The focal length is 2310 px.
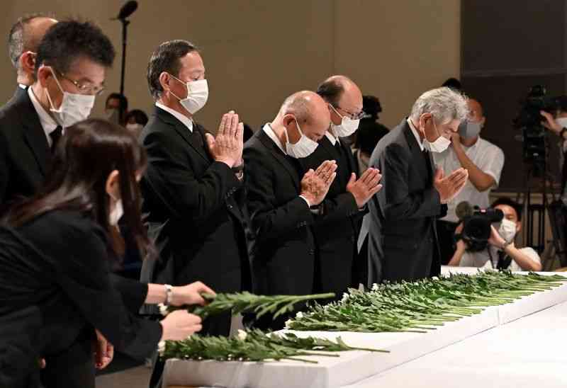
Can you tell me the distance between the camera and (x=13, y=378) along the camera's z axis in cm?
480

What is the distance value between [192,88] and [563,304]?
192 centimetres

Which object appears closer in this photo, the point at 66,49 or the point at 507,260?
the point at 66,49

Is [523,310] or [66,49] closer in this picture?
[66,49]

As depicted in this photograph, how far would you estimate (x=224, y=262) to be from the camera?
25.3 ft

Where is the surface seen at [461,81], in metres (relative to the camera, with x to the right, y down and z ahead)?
(1.47, -0.93, 19.08)

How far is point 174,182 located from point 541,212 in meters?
10.6

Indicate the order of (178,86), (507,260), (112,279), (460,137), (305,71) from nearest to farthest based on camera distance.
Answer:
(112,279) < (178,86) < (507,260) < (460,137) < (305,71)

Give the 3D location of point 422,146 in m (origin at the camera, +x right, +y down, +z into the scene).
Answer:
(0.63, -0.21, 10.45)

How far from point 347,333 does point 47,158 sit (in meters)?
1.03

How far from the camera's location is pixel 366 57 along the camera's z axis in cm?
1972

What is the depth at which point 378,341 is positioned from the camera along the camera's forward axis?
616cm

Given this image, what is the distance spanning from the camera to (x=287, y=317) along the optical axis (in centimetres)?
877

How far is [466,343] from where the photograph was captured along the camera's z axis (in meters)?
6.93

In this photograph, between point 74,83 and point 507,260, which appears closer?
point 74,83

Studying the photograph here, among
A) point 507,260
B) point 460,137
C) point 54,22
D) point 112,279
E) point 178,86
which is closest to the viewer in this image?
point 112,279

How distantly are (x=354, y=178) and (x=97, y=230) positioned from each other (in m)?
4.99

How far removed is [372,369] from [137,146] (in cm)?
123

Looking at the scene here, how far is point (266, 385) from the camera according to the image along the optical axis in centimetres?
536

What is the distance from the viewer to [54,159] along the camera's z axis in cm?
495

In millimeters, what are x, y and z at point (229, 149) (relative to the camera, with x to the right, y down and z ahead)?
(-182, -151, 7738)

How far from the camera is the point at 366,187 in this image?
955 cm

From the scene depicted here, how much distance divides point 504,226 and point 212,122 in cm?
825
